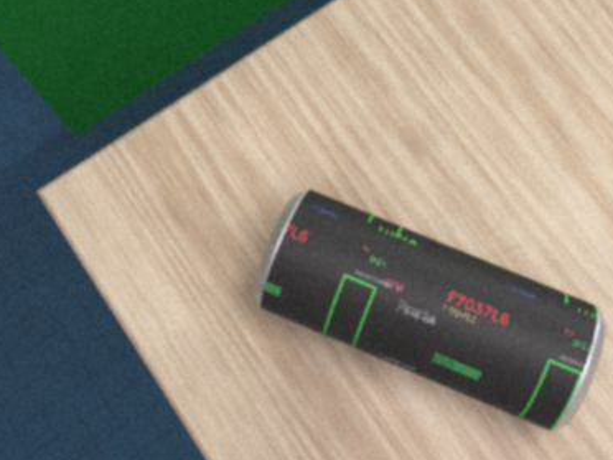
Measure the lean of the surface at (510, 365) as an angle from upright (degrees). 63 deg
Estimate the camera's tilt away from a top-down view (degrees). 12 deg
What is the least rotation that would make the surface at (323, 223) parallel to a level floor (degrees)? 26 deg
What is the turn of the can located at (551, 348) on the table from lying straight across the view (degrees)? 23 deg
